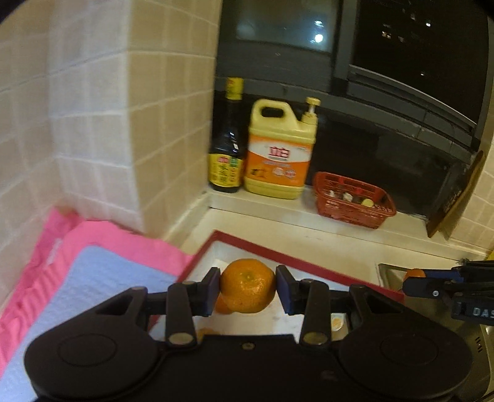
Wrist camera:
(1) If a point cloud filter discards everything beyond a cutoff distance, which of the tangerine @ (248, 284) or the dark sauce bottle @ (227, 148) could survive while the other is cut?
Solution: the tangerine
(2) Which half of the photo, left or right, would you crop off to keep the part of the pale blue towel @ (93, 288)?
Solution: right
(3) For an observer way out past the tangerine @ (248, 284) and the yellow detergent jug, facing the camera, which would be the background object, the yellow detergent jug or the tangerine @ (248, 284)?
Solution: the tangerine
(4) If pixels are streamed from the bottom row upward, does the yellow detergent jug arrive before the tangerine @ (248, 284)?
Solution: no
